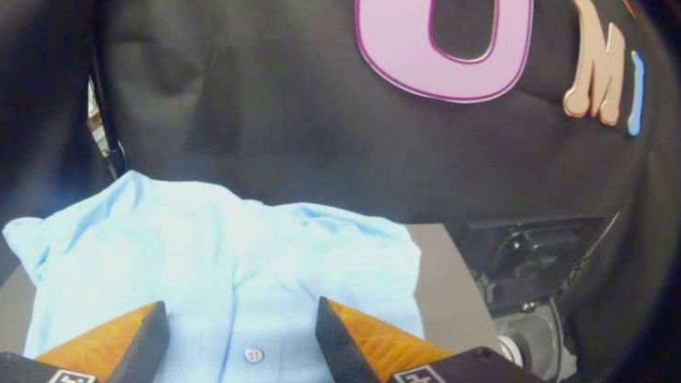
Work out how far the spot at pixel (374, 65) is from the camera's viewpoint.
Roughly 37.1 cm.
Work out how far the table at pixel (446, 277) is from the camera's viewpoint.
Roughly 24.9 cm.
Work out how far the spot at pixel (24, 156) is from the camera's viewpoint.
Roughly 17.4 cm.
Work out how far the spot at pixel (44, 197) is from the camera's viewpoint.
Roughly 21.1 cm.
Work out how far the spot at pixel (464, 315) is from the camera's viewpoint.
Roughly 21.3 cm.
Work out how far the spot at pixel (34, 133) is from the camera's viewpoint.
Roughly 18.1 cm.
